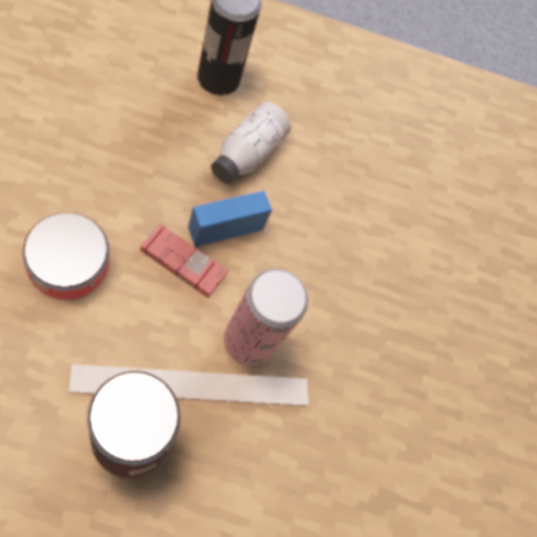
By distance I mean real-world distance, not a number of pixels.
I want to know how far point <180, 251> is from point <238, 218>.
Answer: Roughly 7.0 cm.
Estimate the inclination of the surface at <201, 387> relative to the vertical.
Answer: Roughly 90 degrees.
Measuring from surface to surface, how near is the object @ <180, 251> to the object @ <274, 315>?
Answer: Roughly 3.3 cm.
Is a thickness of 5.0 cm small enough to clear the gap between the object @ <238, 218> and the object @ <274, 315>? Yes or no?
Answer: Yes.
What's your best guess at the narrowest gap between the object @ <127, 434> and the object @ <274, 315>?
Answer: Roughly 8.7 cm.
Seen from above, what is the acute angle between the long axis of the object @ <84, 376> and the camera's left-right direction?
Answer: Roughly 0 degrees.
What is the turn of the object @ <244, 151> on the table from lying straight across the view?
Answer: Roughly 53 degrees.
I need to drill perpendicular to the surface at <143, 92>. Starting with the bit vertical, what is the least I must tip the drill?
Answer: Roughly 0 degrees.
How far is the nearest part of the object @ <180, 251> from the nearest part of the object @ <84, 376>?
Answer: Roughly 7.9 cm.
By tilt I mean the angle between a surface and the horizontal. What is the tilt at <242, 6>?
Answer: Roughly 2 degrees.
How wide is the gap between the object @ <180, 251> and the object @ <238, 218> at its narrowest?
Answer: Roughly 0.6 cm.
